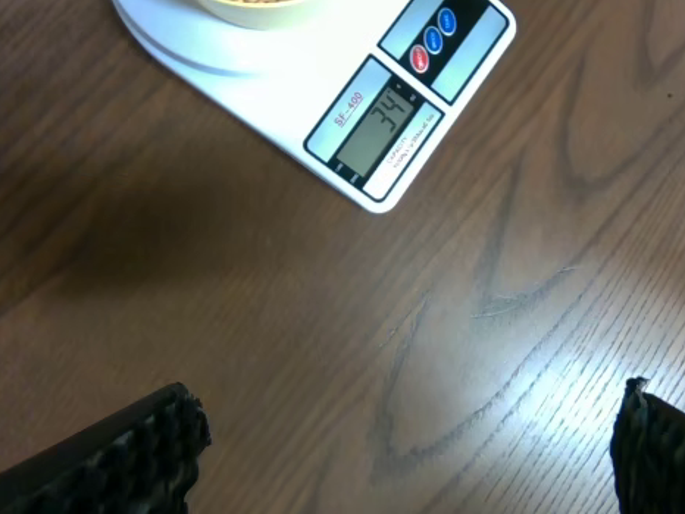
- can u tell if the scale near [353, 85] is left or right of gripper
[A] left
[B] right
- [A]
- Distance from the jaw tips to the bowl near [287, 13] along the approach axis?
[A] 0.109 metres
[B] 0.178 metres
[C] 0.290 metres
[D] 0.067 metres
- [B]
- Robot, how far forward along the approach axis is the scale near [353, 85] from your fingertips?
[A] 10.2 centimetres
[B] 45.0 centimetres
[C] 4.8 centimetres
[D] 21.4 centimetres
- [D]
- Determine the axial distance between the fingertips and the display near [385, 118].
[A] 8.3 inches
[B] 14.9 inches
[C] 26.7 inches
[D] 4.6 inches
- [A]
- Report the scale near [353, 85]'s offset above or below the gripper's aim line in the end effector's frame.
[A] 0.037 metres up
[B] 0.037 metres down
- [A]
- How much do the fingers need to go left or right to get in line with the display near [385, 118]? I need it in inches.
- 0.6 inches left
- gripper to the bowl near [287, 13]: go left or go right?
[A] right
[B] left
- [B]
